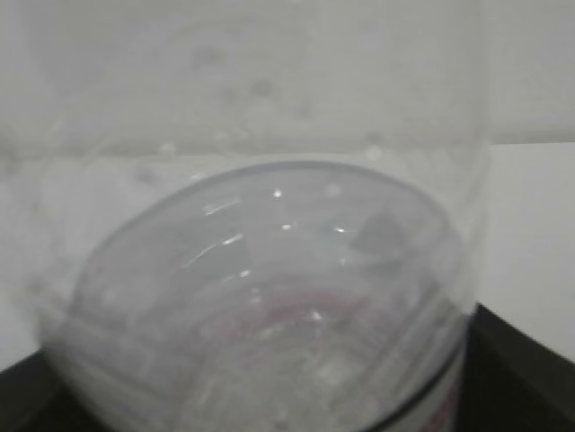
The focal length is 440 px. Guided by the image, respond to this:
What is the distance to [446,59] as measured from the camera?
0.316 m

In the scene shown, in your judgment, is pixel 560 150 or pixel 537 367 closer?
pixel 537 367

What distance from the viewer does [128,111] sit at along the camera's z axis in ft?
1.268

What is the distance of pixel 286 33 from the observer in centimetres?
32.3

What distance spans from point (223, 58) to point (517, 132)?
23.4 centimetres

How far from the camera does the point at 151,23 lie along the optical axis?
33.5 centimetres

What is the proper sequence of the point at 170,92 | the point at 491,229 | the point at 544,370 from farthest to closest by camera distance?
the point at 170,92, the point at 491,229, the point at 544,370

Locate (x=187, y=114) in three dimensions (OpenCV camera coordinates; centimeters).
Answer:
(-8.8, -7.3, 37.9)

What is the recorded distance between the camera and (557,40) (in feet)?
0.972

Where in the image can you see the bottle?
(270,298)

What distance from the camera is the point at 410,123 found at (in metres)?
0.352

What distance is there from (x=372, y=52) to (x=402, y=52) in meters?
0.022

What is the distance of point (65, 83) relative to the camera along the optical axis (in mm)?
380

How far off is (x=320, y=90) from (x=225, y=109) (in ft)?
0.268

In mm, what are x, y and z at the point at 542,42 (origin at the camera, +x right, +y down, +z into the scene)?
(170, -106, 299)

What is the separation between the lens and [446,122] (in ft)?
1.136
